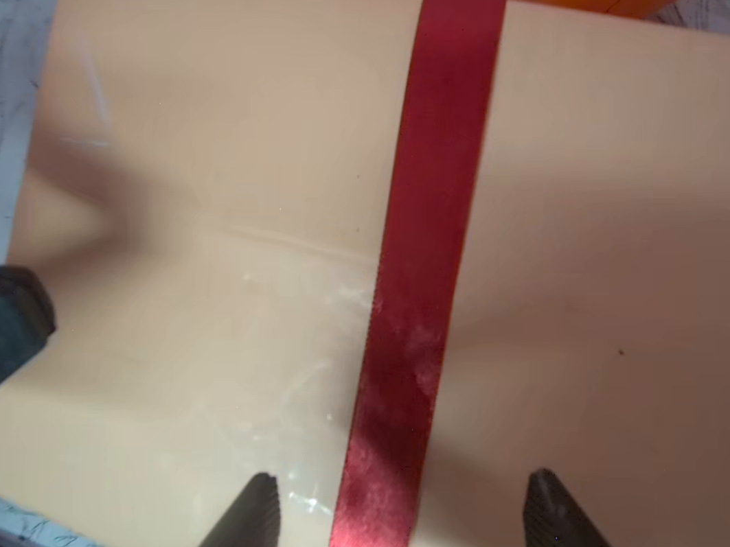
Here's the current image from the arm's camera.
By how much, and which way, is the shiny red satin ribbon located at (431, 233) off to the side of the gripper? Right 0.7 centimetres
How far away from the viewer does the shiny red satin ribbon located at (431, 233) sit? Approx. 11.3 centimetres
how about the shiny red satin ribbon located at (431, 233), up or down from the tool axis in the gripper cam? Up
